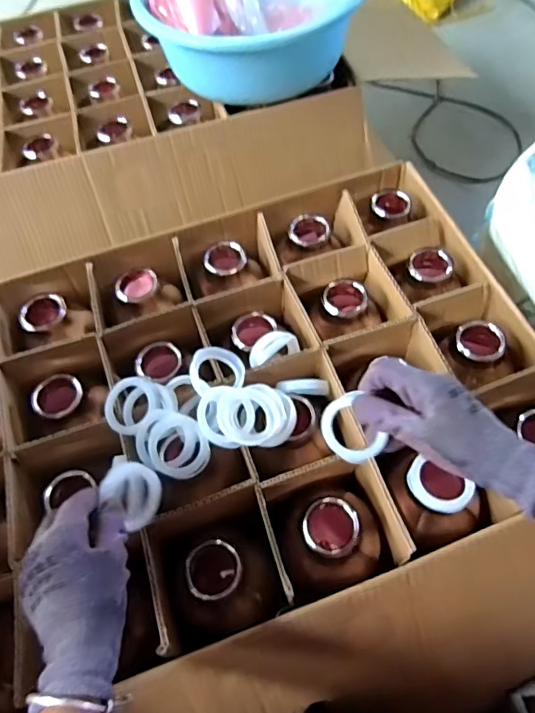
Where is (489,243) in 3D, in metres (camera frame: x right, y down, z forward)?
(0.312, -0.159, 0.719)

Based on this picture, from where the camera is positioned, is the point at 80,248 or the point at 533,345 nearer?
the point at 533,345

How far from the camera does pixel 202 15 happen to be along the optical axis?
0.730 metres

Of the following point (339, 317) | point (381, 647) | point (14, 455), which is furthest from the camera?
point (339, 317)

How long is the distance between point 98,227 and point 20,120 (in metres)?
0.265

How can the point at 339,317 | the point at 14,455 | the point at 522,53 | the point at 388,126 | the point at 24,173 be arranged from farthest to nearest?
the point at 522,53
the point at 388,126
the point at 24,173
the point at 339,317
the point at 14,455

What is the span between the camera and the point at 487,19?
5.722ft

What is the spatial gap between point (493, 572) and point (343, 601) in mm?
186

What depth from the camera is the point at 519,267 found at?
650 millimetres

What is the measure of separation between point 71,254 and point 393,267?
1.631 ft

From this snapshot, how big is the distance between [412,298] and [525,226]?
6.92 inches

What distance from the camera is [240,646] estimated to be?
0.424 meters

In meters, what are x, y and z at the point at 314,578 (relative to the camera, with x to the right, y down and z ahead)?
(0.046, 0.218, 0.501)

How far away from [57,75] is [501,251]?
0.804 meters

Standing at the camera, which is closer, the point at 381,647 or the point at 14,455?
the point at 381,647

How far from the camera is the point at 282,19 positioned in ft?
2.603

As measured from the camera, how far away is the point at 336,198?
28.20 inches

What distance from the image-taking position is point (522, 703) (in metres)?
0.518

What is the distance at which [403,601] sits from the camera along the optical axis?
44.9cm

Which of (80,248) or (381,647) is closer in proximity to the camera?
(381,647)

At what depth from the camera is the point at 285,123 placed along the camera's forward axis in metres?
0.817

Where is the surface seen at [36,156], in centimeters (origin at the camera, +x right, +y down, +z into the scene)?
(-36.1, -31.3, 80.0)

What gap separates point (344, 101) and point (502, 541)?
26.89 inches
